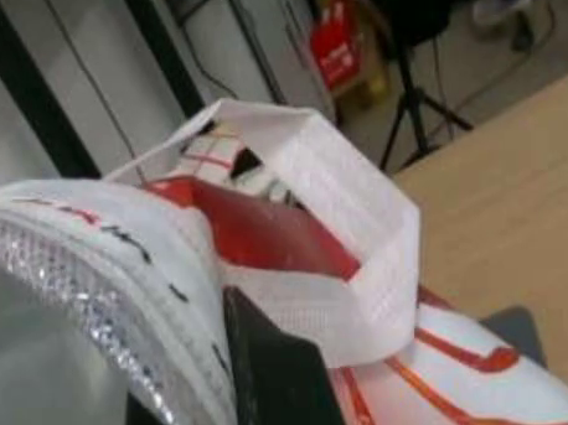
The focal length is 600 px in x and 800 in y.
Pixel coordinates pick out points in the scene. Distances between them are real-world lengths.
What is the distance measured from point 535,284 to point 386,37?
2.253m

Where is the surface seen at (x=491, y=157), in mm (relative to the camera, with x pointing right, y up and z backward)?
(204, 38, -669)

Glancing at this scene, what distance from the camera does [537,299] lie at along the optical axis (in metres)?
0.516

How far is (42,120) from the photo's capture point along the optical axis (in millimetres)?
873

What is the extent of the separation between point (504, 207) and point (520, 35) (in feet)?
5.928

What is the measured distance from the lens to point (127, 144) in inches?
46.50

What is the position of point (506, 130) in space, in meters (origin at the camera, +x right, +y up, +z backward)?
(0.221, 0.059, -0.681)

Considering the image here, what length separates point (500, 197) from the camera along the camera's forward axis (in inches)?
24.43

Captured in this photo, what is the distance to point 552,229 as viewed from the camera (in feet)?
1.829

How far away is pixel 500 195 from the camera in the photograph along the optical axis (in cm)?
62.3

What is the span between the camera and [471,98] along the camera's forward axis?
2263mm

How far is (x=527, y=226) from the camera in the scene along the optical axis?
0.576 m

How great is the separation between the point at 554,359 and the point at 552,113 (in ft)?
0.828

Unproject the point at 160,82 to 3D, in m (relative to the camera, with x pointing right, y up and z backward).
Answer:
(-0.289, 0.226, -1.409)

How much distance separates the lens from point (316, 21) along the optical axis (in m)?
2.696

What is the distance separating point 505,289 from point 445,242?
3.43 inches
